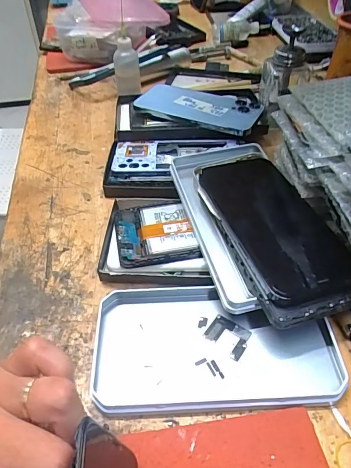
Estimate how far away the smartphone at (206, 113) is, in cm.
49.3
